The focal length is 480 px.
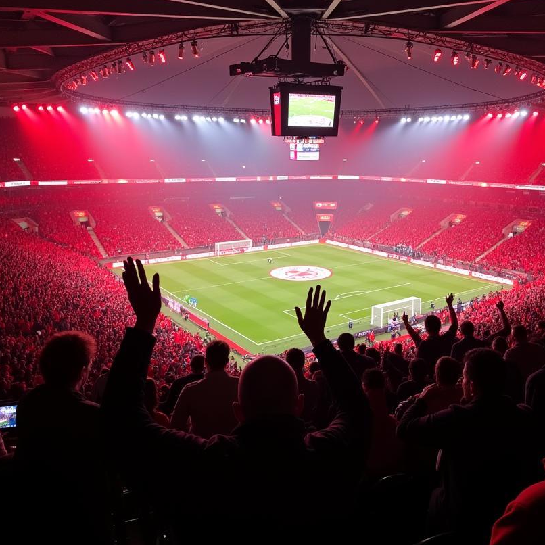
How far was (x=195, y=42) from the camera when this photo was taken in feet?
53.4

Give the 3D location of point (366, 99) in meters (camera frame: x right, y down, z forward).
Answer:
(10.23, -18.84, 50.21)

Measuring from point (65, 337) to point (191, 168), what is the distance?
56691 millimetres

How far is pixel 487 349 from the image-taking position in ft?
10.7

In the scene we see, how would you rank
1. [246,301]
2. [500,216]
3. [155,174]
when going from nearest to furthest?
[246,301]
[500,216]
[155,174]

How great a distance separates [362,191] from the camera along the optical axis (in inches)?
2473

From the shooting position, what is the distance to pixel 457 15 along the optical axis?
13126mm

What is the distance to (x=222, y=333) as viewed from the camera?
26943 mm

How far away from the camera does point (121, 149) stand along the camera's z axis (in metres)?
52.7

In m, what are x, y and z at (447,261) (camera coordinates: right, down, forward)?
(15.30, -0.98, 40.77)

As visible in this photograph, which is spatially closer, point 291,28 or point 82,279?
point 291,28

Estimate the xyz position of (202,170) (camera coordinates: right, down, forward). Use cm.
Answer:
(-854, -1257, 5823)

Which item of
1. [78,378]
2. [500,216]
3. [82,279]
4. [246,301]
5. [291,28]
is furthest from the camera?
[500,216]

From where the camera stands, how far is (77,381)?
2.80 metres

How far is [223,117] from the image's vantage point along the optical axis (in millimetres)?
53699

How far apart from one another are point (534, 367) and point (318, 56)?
29.4 meters

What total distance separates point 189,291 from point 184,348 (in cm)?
1447

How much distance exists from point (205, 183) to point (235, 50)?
28.6m

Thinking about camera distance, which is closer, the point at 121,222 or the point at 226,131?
the point at 121,222

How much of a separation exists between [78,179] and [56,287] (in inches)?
1074

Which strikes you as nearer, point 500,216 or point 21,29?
point 21,29

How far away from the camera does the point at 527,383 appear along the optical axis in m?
4.84

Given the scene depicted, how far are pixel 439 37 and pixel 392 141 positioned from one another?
47040 mm
